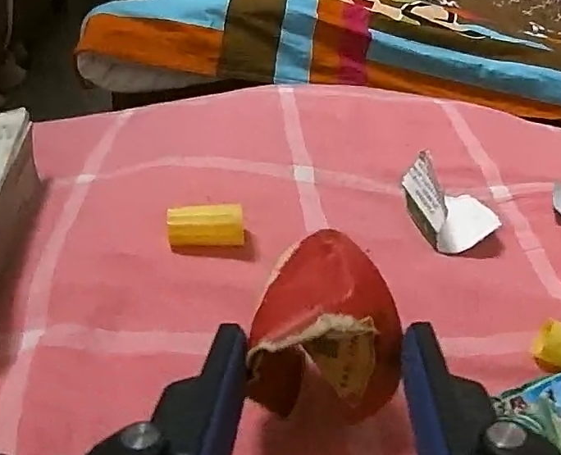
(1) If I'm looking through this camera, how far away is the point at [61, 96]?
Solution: approx. 1.203 m
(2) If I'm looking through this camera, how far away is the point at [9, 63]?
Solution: approx. 1.134 m
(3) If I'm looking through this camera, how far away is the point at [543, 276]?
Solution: approx. 0.201 m
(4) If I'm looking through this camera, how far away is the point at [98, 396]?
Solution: approx. 0.136 m
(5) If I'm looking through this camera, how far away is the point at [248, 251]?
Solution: approx. 0.189 m
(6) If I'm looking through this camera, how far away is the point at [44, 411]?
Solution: approx. 0.129 m
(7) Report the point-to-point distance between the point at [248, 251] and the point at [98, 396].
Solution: approx. 0.079 m
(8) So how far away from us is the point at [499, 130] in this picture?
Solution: approx. 0.291 m
